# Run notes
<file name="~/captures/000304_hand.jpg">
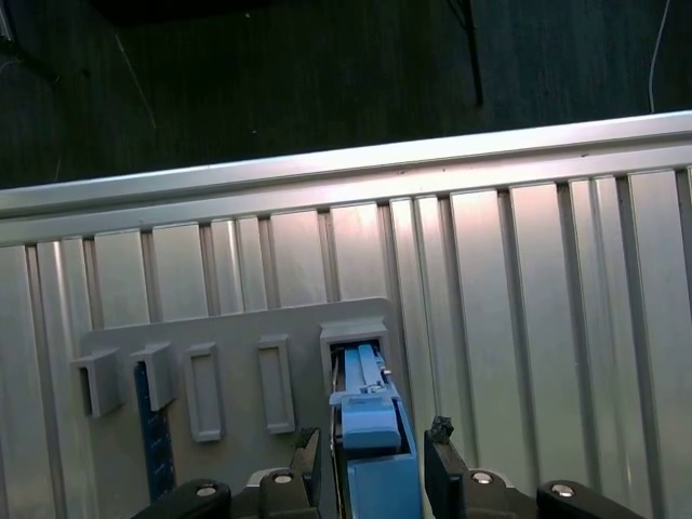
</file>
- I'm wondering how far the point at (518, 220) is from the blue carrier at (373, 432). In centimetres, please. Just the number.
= 20.4
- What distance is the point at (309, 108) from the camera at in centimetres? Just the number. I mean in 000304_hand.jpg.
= 110.2
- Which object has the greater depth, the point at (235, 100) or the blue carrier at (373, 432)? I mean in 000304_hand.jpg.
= point at (235, 100)
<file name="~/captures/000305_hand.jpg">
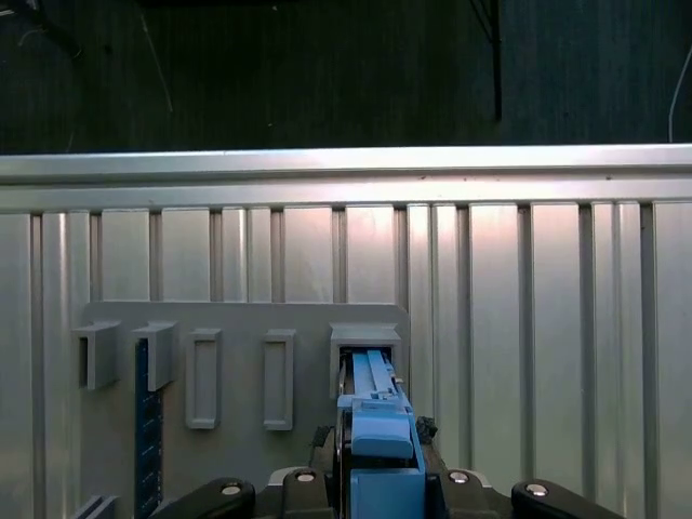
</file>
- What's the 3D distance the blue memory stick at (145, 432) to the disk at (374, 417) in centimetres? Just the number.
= 18.2
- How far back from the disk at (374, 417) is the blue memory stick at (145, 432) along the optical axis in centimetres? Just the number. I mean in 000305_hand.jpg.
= 12.1
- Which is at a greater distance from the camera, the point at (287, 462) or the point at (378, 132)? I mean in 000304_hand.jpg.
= point at (378, 132)
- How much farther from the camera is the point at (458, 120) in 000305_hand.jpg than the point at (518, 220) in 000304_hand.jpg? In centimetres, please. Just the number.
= 81.1
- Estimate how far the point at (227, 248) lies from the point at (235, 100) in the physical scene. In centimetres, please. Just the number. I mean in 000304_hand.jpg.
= 94.5
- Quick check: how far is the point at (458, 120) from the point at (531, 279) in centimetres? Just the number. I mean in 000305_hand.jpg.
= 91.6
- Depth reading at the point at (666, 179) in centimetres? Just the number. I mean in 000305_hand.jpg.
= 27.3
